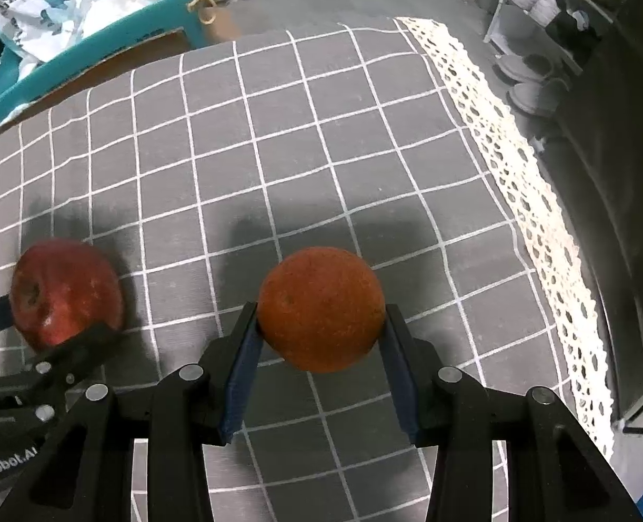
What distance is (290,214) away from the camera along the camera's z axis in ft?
0.577

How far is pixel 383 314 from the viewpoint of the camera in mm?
103

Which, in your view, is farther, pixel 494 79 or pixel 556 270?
pixel 494 79

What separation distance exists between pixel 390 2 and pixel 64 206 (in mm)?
1095

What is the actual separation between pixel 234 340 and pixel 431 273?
0.339 feet

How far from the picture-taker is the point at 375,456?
0.459ft

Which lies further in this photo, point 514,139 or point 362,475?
point 514,139

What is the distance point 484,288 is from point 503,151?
82 mm

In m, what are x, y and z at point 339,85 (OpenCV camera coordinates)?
(0.012, -0.111, 0.184)

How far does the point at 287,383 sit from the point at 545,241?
15.4cm

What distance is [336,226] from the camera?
0.558 feet

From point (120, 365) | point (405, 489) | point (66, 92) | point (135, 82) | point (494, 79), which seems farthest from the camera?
point (494, 79)

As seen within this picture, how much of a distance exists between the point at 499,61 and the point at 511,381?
90.4 centimetres

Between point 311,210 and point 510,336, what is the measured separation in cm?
12.5

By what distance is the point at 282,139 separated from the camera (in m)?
0.186

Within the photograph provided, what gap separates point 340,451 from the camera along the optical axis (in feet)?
0.464

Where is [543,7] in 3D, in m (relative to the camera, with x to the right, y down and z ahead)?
(0.564, -0.613, 0.473)

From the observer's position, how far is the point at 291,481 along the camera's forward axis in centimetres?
13.7

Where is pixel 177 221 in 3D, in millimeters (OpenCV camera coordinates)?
(-85, -22, 177)

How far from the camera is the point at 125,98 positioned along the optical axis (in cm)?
18.1

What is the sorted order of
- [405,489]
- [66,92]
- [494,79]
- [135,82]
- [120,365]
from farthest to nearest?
[494,79] > [66,92] > [135,82] > [120,365] > [405,489]

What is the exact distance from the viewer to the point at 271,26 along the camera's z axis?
733mm
